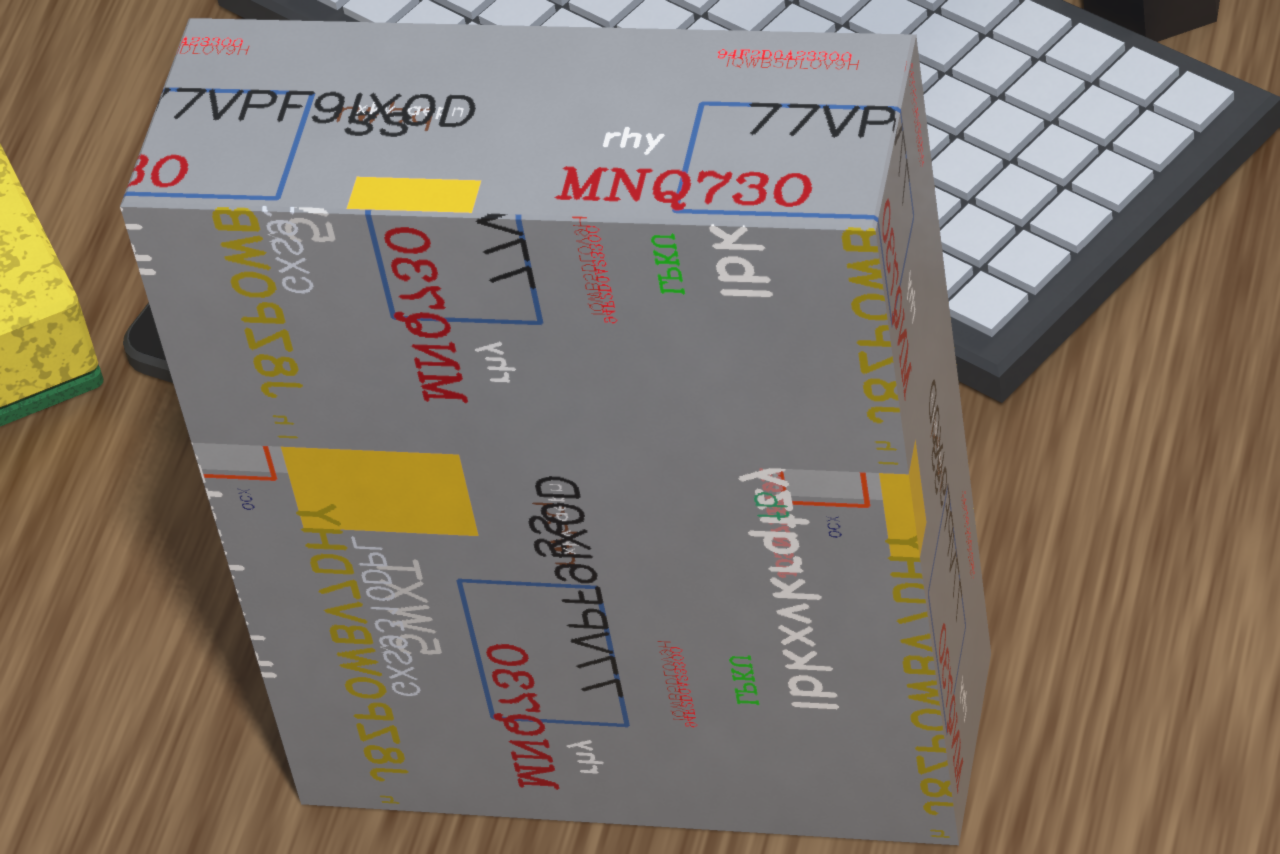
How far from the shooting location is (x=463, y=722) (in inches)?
43.92

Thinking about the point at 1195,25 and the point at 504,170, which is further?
the point at 1195,25

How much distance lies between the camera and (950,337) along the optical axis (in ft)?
3.508

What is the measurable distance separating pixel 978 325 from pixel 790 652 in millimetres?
175

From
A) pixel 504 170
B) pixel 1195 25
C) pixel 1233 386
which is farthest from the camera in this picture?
pixel 1195 25

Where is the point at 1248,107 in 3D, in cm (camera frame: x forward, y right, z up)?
(126.3, 17.0, 9.0)

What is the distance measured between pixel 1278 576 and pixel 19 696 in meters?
0.332

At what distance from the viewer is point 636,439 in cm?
102.6

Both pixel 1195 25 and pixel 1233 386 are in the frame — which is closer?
pixel 1233 386

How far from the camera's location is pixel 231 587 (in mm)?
1209

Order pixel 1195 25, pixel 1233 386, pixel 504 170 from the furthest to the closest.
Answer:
pixel 1195 25
pixel 1233 386
pixel 504 170

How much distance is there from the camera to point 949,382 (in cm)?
107.0

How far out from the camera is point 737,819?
1125mm

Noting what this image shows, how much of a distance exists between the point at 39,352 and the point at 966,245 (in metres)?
0.258

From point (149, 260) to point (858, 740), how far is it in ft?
0.704

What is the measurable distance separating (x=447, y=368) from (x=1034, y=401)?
247 millimetres

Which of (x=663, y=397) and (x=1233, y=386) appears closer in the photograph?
(x=663, y=397)

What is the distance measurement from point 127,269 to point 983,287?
0.253 m

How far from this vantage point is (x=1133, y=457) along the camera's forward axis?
3.929ft

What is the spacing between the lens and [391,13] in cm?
133.6

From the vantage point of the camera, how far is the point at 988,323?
121.5 cm

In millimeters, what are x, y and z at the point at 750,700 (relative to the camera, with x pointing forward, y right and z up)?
(1089, 27, -66)

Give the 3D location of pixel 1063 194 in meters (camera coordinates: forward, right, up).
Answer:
(1.245, 0.117, 0.064)
